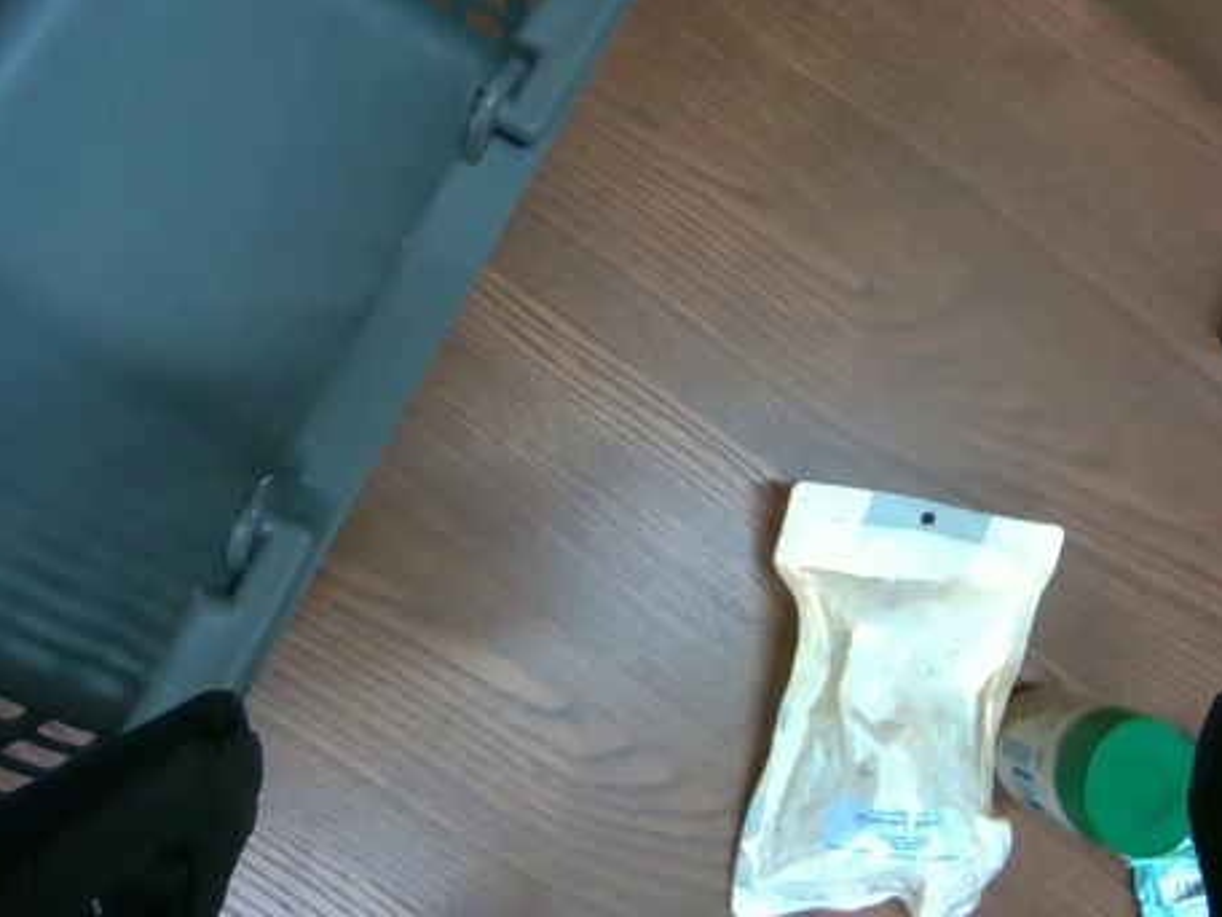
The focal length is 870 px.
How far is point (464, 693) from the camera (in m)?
0.434
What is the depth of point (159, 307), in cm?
39.8
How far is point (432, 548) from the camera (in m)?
0.437
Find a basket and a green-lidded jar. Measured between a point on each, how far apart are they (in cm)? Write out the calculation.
Basket: at (183, 156), depth ≈ 40.5 cm
Green-lidded jar: at (1094, 760), depth ≈ 41.0 cm
Gap across the image ≈ 51.5 cm
Depth gap = 41.0 - 40.5 = 0.5 cm
Distance = √(gap across the image² + depth gap²) = √(51.5² + 0.5²) = 51.5 cm
